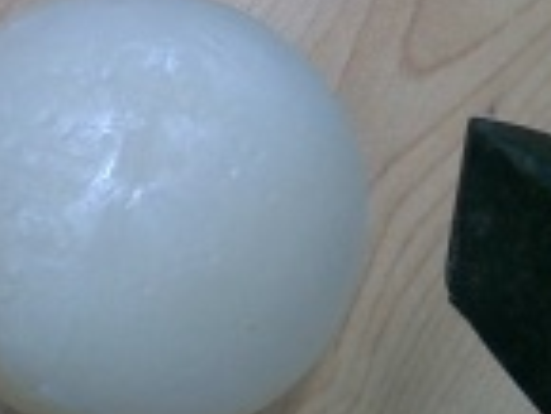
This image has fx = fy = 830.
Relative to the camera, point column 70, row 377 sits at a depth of 10 centimeters.
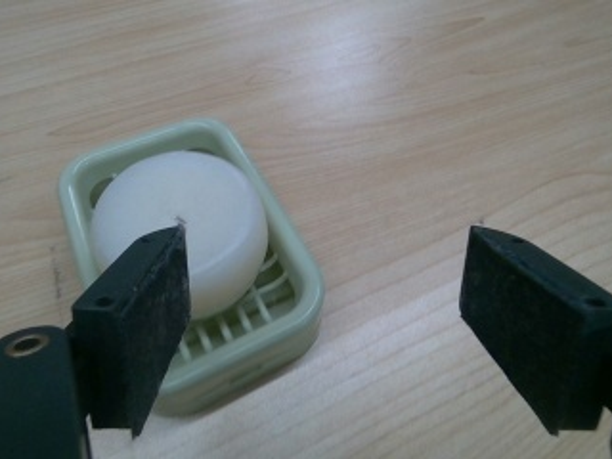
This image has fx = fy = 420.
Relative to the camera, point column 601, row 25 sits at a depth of 34 centimeters.
